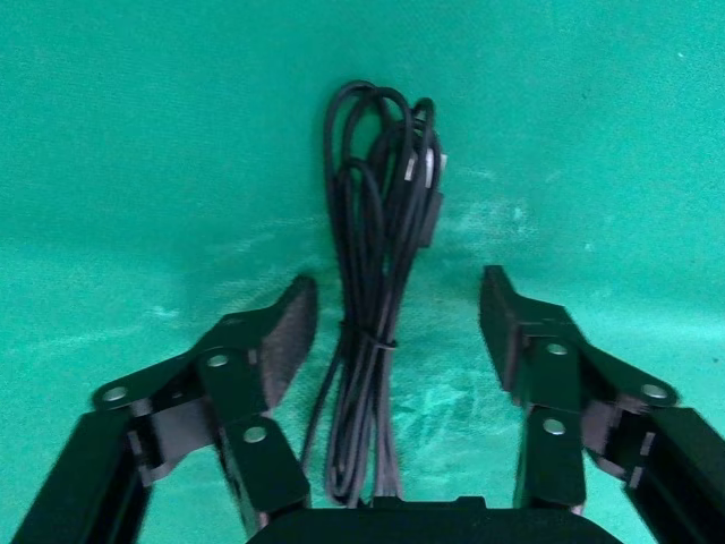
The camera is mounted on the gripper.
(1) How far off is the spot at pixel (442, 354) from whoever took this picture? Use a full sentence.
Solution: The range from the camera to the spot at pixel (442, 354) is 0.167 metres.
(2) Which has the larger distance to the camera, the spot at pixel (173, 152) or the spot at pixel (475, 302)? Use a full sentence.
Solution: Comparing the spot at pixel (173, 152) with the spot at pixel (475, 302), the object at greater depth is the spot at pixel (475, 302).
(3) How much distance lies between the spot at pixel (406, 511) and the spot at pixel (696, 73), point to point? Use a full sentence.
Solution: The distance of the spot at pixel (406, 511) from the spot at pixel (696, 73) is about 0.151 metres.
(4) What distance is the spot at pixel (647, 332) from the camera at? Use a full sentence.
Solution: The estimated depth of the spot at pixel (647, 332) from the camera is 0.168 metres.
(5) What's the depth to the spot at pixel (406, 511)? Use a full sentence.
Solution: The range from the camera to the spot at pixel (406, 511) is 0.072 metres.
